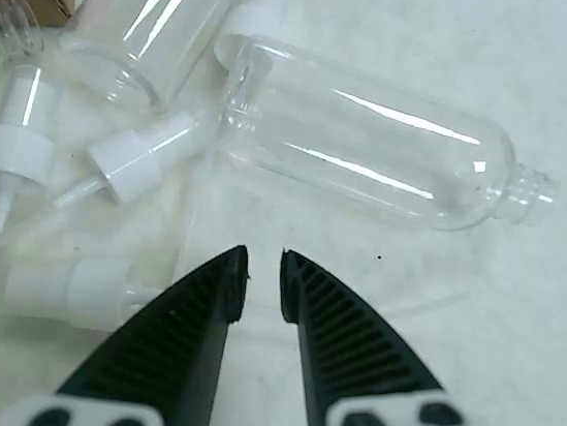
1. Which of point (406, 133) and point (115, 320) is at the greater distance from the camera?
point (406, 133)
2. Distance between point (198, 315) and point (404, 147) please
Report lengths in metres.
0.124
3. what is distance of point (446, 145) to the camera
Report lengths in metres.
0.195
4. What is the distance between the camera and point (198, 315) in metres?
0.111
5. how far point (406, 133) from point (560, 49)
Report lengths in metres.
0.095
6. Give me the depth of point (430, 75). Report lengths in metres.
0.212
7. Please tell me the depth of point (560, 49) as seen from the camera. Report lengths in metres.
0.225
